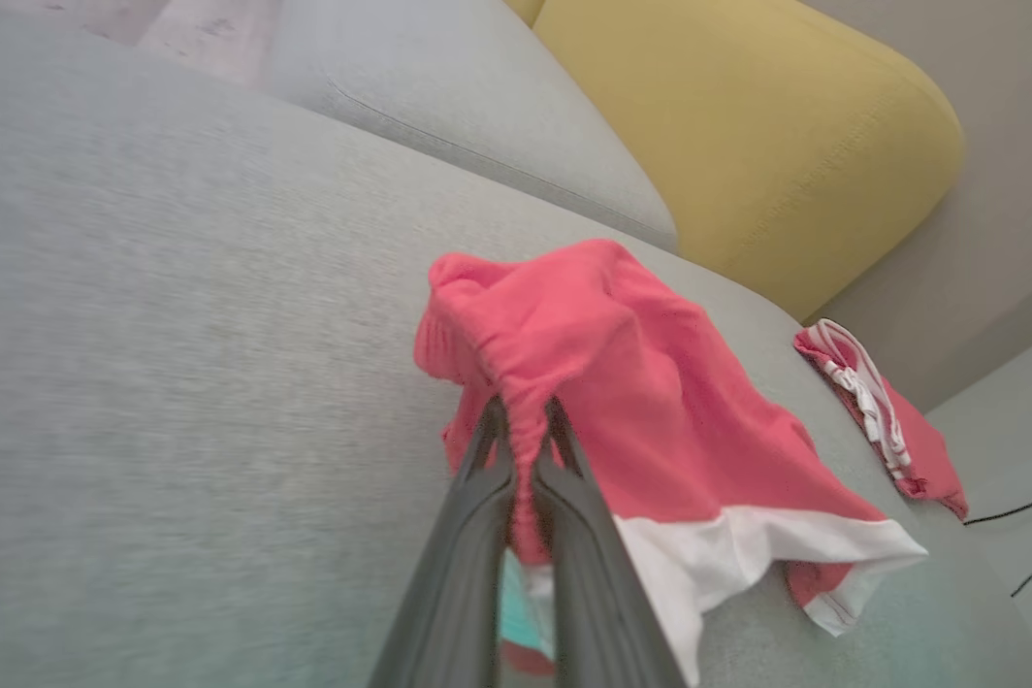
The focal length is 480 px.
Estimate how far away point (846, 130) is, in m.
0.61
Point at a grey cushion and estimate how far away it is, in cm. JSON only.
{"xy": [432, 71], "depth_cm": 53.2}
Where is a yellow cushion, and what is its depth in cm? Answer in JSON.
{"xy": [786, 127], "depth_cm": 66.1}
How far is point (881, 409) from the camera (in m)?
0.42
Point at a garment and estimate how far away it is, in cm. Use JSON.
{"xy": [911, 447], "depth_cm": 39.5}
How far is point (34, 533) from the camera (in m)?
0.10
